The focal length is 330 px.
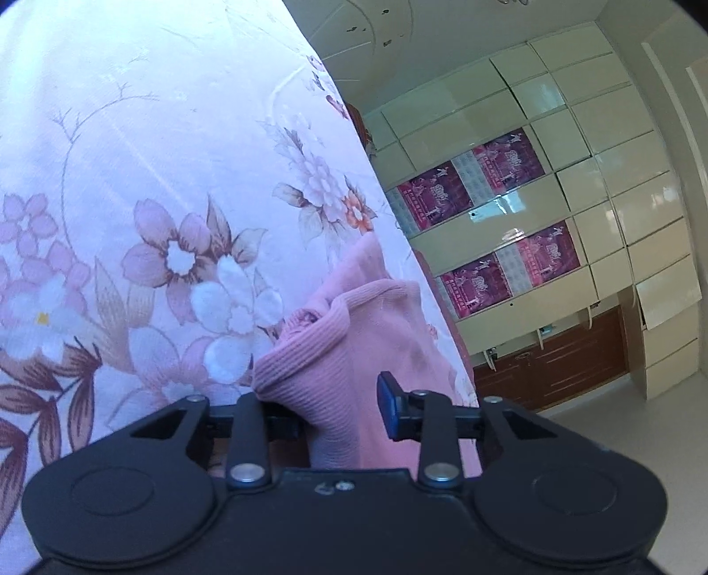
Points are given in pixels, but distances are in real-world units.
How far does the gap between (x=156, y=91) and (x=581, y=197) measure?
260.3 centimetres

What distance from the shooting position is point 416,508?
0.169ft

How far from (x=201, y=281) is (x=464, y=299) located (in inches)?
98.14

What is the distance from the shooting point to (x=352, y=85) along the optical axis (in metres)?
1.524

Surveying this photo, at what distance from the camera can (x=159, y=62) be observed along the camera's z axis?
0.420 ft

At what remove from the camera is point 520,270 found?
2.214 m

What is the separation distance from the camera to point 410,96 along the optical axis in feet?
6.667

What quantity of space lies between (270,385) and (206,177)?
0.350 feet

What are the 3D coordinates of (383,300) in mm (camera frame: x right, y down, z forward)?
(27, -1, 233)

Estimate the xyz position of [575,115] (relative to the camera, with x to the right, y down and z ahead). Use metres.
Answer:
(1.666, -1.348, 1.665)

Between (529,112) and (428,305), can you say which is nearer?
(428,305)

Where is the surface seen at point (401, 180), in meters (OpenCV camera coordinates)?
(0.406, -0.882, 2.272)

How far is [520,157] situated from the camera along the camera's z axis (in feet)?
6.381

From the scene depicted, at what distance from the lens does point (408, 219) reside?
7.709 feet

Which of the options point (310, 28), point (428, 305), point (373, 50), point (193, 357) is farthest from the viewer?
point (373, 50)

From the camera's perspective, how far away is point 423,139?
6.976 feet

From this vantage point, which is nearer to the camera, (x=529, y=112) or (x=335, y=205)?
(x=335, y=205)

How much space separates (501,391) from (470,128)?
8.037ft

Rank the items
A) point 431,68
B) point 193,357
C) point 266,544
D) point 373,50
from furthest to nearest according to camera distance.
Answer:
point 431,68 > point 373,50 > point 193,357 > point 266,544

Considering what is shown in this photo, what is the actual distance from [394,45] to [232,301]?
1.679 m

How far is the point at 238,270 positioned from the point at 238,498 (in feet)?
0.354

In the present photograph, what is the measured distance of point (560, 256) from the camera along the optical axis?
2067 millimetres

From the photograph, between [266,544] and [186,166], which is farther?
[186,166]
